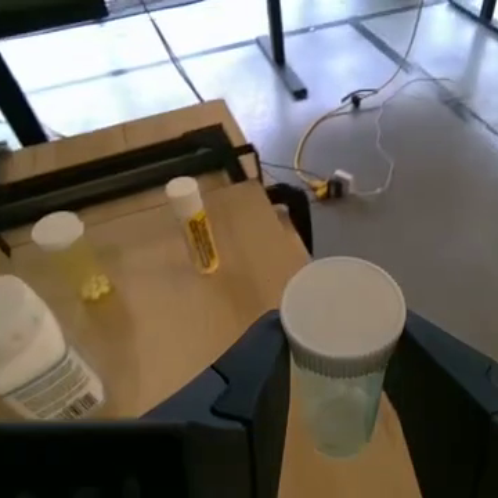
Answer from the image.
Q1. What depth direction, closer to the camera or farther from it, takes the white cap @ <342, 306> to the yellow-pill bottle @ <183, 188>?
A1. Farther

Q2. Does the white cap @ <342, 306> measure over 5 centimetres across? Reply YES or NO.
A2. NO

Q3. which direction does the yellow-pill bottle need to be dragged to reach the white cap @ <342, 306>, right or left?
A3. Right

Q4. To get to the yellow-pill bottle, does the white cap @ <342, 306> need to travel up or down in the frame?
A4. Up

